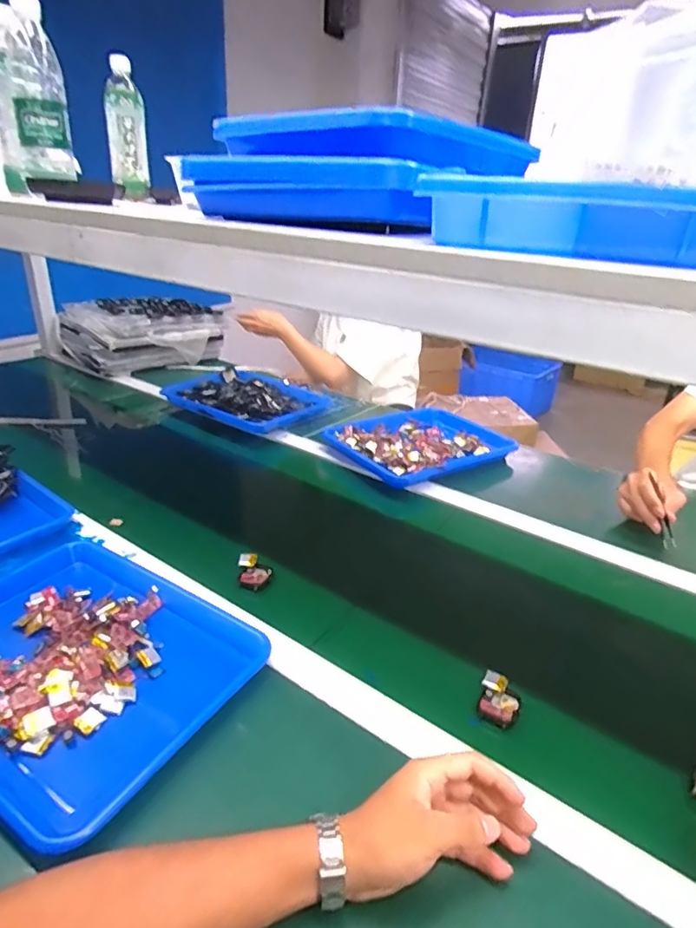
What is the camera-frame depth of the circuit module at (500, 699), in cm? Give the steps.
Edge pixels: (497, 672), (497, 727)
Physical span parallel to the image plane ≈ 5.5 cm
Span in the image = 727 - 672 = 55 px
Focal length ≈ 540 px
Depth = focal length · physical span / span in the image = 540 · 5.5 / 55 = 54.0 cm
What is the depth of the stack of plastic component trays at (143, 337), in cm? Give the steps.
Edge pixels: (59, 338), (224, 334)
Physical span parallel to the image plane ≈ 45.5 cm
Span in the image = √((224 - 59)² + (338 - 334)²) = 165 px
Depth = focal length · physical span / span in the image = 540 · 45.5 / 165 = 148.9 cm
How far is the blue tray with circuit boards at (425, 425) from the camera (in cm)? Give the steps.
Edge pixels: (322, 433), (517, 447)
Physical span parallel to the image plane ≈ 38.6 cm
Span in the image = √((517 - 322)² + (447 - 433)²) = 196 px
Depth = focal length · physical span / span in the image = 540 · 38.6 / 196 = 106.3 cm
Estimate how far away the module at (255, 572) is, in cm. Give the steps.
Edge pixels: (254, 553), (254, 592)
Physical span parallel to the image plane ≈ 5.0 cm
Span in the image = 592 - 553 = 39 px
Depth = focal length · physical span / span in the image = 540 · 5.0 / 39 = 69.2 cm
